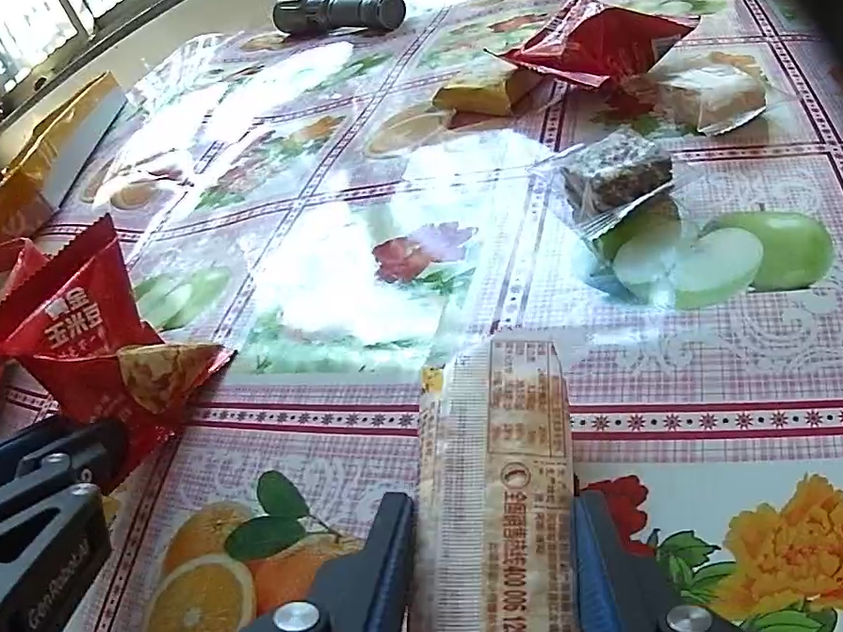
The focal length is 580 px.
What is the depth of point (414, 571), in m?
0.104
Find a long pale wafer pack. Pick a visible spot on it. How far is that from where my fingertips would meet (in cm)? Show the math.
Where the fingertips would meet: pixel (494, 526), depth ≈ 12.9 cm
Long pale wafer pack: pixel (494, 527), depth ≈ 10.7 cm
Forward = object depth - fingertip depth = 10.7 - 12.9 = -2.2 cm
Right of the fingertips ≈ 0.0 cm
Down from the fingertips ≈ -0.6 cm
Straight-line distance = √(forward² + right² + down²) = √((-2.2)² + 0.0² + (-0.6)²) = 2.3 cm
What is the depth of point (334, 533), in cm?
14.8
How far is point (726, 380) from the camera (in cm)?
14.2
